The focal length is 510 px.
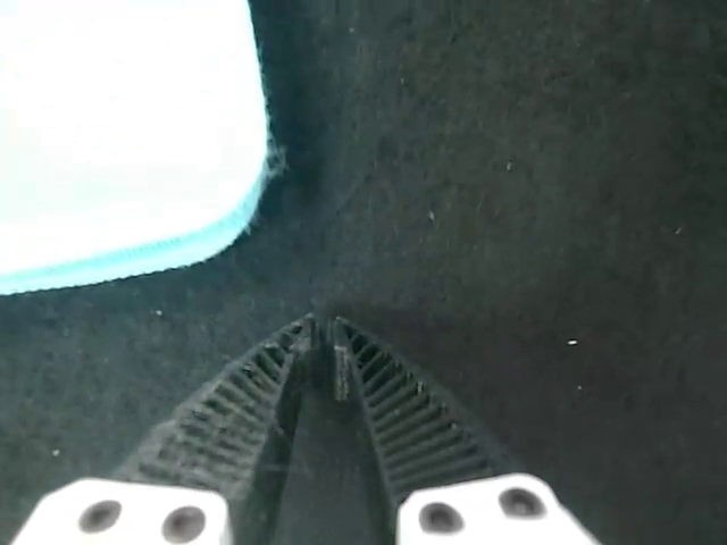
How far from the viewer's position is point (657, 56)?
13.3cm

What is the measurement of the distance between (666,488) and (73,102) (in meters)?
0.183

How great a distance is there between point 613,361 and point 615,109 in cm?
6.5

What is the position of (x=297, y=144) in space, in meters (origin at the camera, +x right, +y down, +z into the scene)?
(-0.020, -0.033, 0.133)

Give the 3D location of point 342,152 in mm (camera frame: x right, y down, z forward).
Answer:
(-8, -31, 133)

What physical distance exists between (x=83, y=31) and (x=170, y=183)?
4.4 centimetres

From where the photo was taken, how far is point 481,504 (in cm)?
8.0

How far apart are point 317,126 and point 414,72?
0.094 ft

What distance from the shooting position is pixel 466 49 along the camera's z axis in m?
0.133

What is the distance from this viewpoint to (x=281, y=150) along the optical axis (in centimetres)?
13.3

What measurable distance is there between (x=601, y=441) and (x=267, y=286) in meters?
0.097

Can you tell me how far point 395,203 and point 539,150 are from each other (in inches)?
1.56

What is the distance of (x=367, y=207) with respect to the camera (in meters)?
0.134

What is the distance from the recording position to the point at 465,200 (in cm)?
13.4

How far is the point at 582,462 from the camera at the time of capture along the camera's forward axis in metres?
0.135

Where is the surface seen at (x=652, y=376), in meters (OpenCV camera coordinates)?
(0.073, 0.027, 0.135)

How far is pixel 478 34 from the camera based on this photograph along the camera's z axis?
0.435ft

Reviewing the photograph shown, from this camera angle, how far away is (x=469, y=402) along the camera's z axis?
0.443 feet
